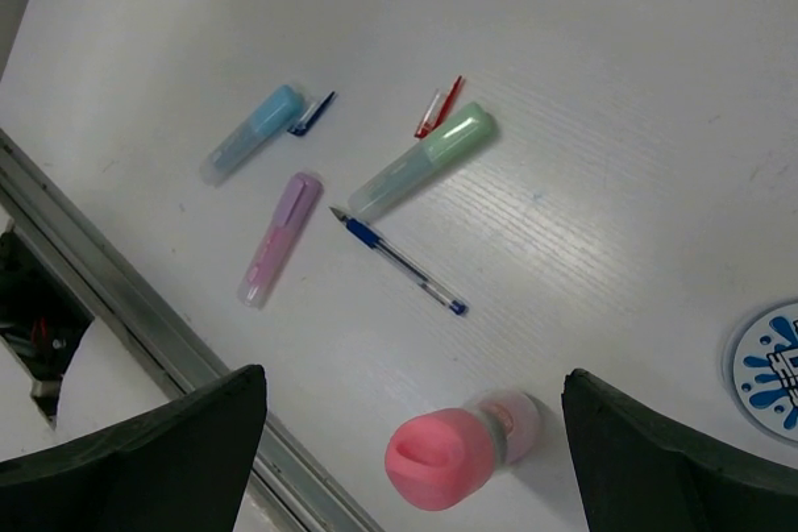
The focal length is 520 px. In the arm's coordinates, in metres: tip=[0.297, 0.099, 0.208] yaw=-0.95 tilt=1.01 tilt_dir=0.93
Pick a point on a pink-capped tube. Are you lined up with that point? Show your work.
Pink-capped tube: pixel (454, 454)
Going straight down, the gripper lands at: (561, 361)
Gap right in the image: about -0.018 m
Gap up in the image: about -0.036 m
Image right, in the arm's axes = (cos(yaw), sin(yaw)) = (cos(-0.95), sin(-0.95)) = (0.582, -0.813)
Image up, in the arm's axes = (-sin(yaw), cos(yaw)) = (0.813, 0.582)
Move = gap right * image right + gap up * image up = -0.018 * (0.582, -0.813) + (-0.036) * (0.813, 0.582) = (-0.040, -0.006) m
Target = tip + move = (0.297, 0.099) + (-0.040, -0.006) = (0.257, 0.093) m
Length of the move = sqrt((-0.040)^2 + (-0.006)^2) = 0.040 m
Lined up (within 0.02 m)? 0.040 >= 0.02, so no
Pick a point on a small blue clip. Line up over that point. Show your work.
Small blue clip: pixel (312, 115)
Going straight down, the gripper lands at: (561, 361)
Gap right in the image: about -0.193 m
Gap up in the image: about 0.194 m
Image right, in the arm's axes = (cos(yaw), sin(yaw)) = (cos(-0.95), sin(-0.95)) = (0.582, -0.813)
Image up, in the arm's axes = (-sin(yaw), cos(yaw)) = (0.813, 0.582)
Move = gap right * image right + gap up * image up = -0.193 * (0.582, -0.813) + 0.194 * (0.813, 0.582) = (0.045, 0.270) m
Target = tip + move = (0.297, 0.099) + (0.045, 0.270) = (0.342, 0.369) m
Length of the move = sqrt(0.045^2 + 0.270^2) = 0.274 m
Lined up already (within 0.02 m)? 0.274 >= 0.02, so no
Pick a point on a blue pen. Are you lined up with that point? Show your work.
Blue pen: pixel (398, 264)
Going straight down, the gripper lands at: (561, 361)
Gap right in the image: about -0.115 m
Gap up in the image: about 0.068 m
Image right, in the arm's axes = (cos(yaw), sin(yaw)) = (cos(-0.95), sin(-0.95)) = (0.582, -0.813)
Image up, in the arm's axes = (-sin(yaw), cos(yaw)) = (0.813, 0.582)
Move = gap right * image right + gap up * image up = -0.115 * (0.582, -0.813) + 0.068 * (0.813, 0.582) = (-0.012, 0.133) m
Target = tip + move = (0.297, 0.099) + (-0.012, 0.133) = (0.285, 0.232) m
Length of the move = sqrt((-0.012)^2 + 0.133^2) = 0.134 m
Lined up (within 0.02 m)? 0.134 >= 0.02, so no
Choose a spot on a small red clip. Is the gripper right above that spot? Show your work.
Small red clip: pixel (437, 108)
Going straight down, the gripper lands at: (561, 361)
Gap right in the image: about -0.082 m
Gap up in the image: about 0.177 m
Image right, in the arm's axes = (cos(yaw), sin(yaw)) = (cos(-0.95), sin(-0.95)) = (0.582, -0.813)
Image up, in the arm's axes = (-sin(yaw), cos(yaw)) = (0.813, 0.582)
Move = gap right * image right + gap up * image up = -0.082 * (0.582, -0.813) + 0.177 * (0.813, 0.582) = (0.096, 0.170) m
Target = tip + move = (0.297, 0.099) + (0.096, 0.170) = (0.393, 0.269) m
Length of the move = sqrt(0.096^2 + 0.170^2) = 0.195 m
Lined up (within 0.02 m)? 0.195 >= 0.02, so no
